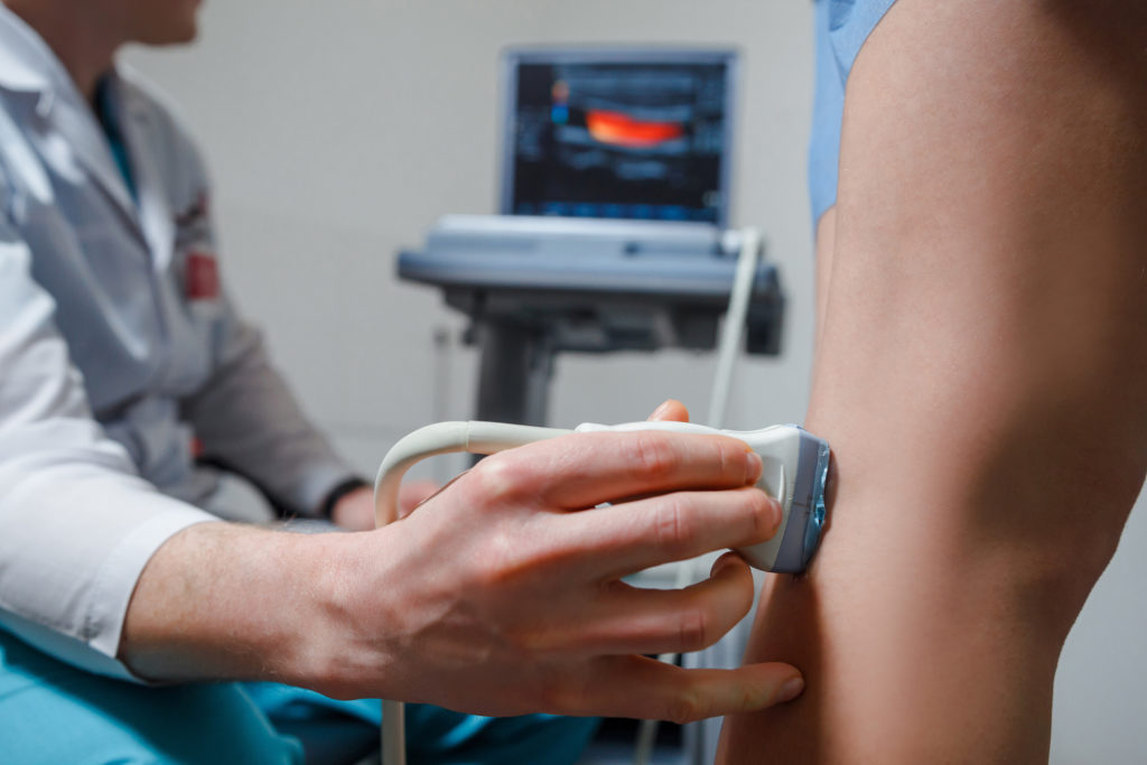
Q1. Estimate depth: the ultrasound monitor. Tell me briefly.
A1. Estimated at 1657 mm.

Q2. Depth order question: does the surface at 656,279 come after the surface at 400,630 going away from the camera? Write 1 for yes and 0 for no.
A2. 1

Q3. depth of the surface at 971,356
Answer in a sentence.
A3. The camera is 621 mm from the surface at 971,356.

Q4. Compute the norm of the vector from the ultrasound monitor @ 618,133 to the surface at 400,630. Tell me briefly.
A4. Close to 1153 mm.

